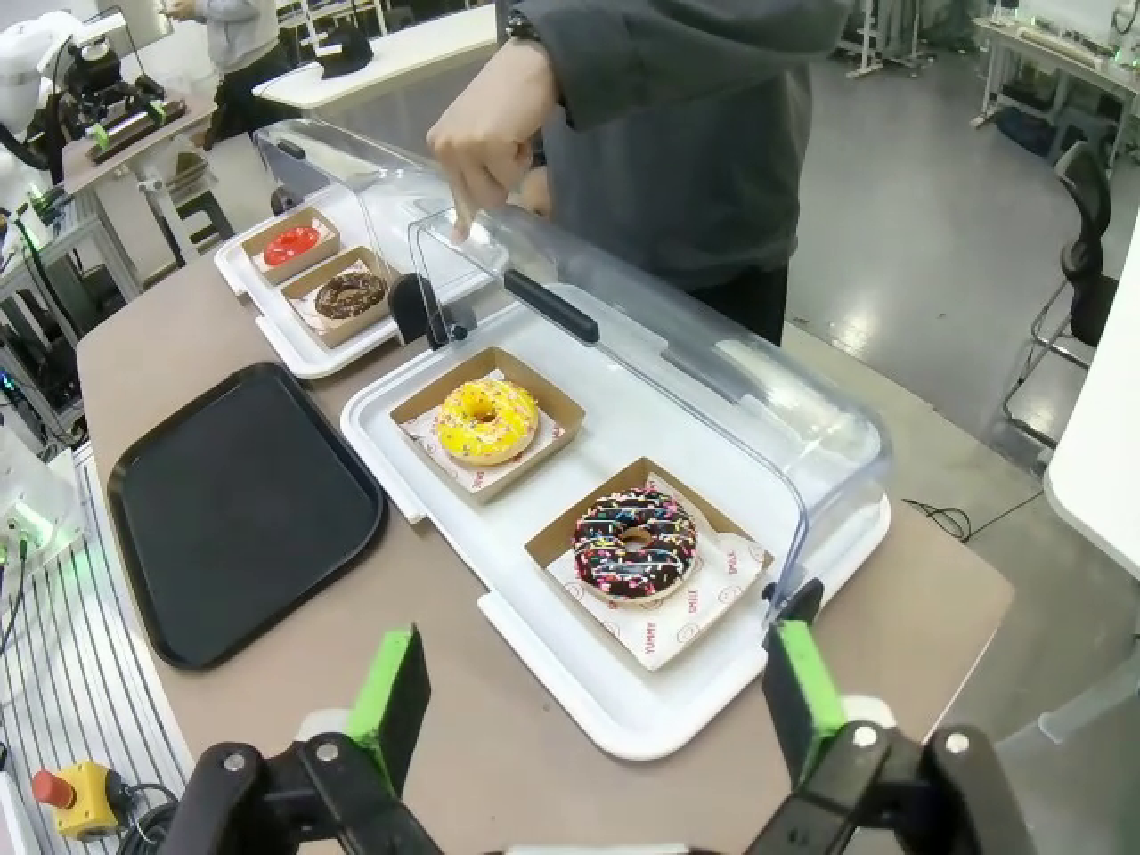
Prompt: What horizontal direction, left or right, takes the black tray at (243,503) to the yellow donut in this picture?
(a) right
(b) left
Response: a

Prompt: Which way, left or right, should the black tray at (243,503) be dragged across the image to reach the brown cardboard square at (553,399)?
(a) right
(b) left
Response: a

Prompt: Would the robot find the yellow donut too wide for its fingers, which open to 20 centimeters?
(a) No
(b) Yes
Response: a

